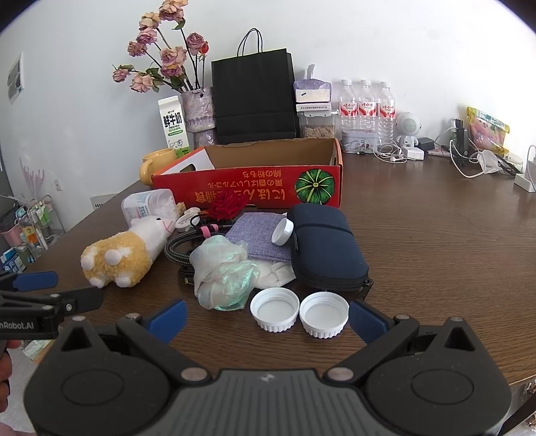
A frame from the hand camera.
Input: Swinging the camera left or right: which one points it more at the yellow mug? Answer in JSON.
Output: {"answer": "left"}
Input: To centre the yellow mug by extending the frame, which side should I extend, right or left? Answer in JSON.
Output: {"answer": "left"}
